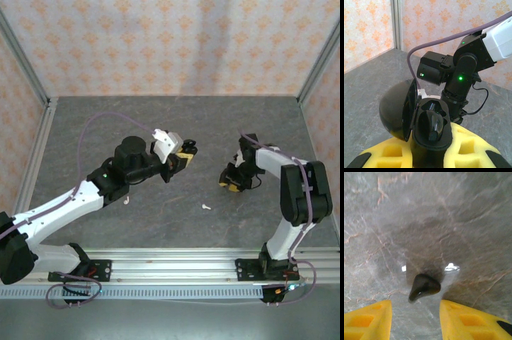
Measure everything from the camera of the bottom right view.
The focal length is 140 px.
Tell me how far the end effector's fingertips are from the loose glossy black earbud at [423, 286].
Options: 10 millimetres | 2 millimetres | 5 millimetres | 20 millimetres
20 millimetres
